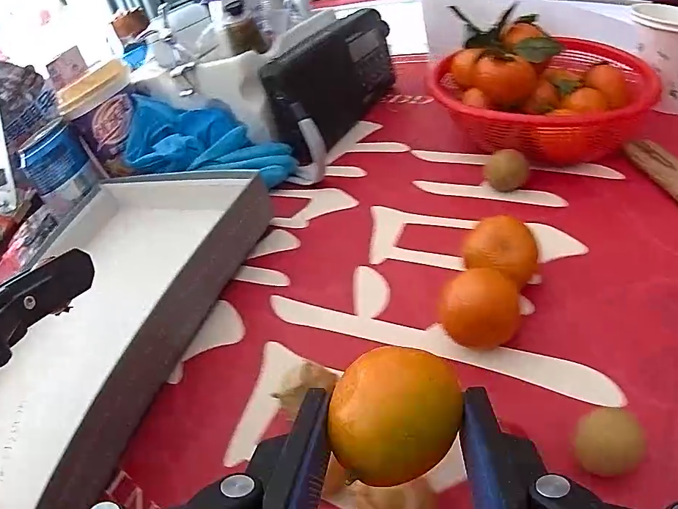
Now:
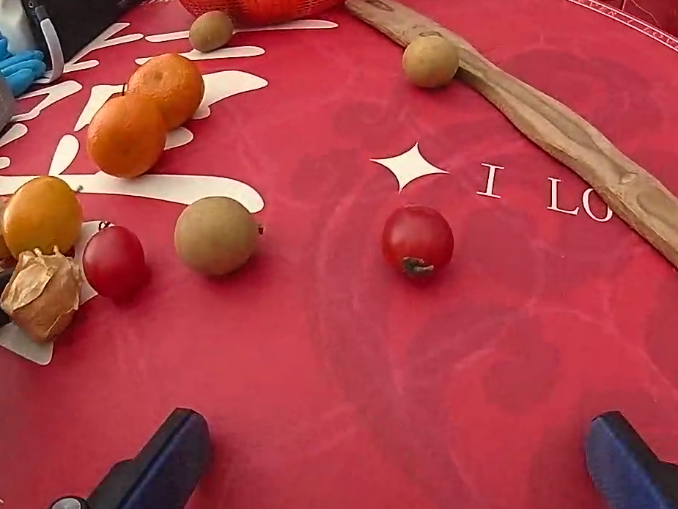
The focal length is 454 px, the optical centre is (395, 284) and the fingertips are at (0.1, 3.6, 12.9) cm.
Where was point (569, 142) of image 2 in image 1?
out of view
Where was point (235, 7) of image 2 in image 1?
[530, 148]
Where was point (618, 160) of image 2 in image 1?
out of view
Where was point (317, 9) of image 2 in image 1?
[601, 155]
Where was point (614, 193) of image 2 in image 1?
out of view
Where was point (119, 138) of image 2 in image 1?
[487, 315]
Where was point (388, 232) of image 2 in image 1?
out of view
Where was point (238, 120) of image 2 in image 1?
[571, 293]
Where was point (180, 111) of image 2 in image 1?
[522, 281]
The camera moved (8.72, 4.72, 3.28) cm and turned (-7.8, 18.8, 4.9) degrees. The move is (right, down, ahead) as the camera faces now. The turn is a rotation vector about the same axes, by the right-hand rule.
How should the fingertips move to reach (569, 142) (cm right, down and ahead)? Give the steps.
Same point in image 1: out of view, so can't triangulate
Depth by eye ~ 17.2 cm
Right of the camera ~ 7.3 cm
Down from the camera ~ -5.9 cm
Offset = (right, down, depth) - fingertips = (7.3, -5.9, 17.2) - (0.1, 3.6, 12.9) = (7.2, -9.5, 4.3) cm
Between the fingers? no
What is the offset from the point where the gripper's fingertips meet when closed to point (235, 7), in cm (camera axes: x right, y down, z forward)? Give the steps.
Same point in image 1: (530, 148)
Lens distortion: too large to triangulate
Depth by eye ~ 23.1 cm
Right of the camera ~ -9.9 cm
Down from the camera ~ -17.2 cm
Offset = (right, down, depth) - fingertips = (-9.9, -17.2, 23.1) - (0.1, 3.6, 12.9) = (-10.0, -20.8, 10.2) cm
Between the fingers? no
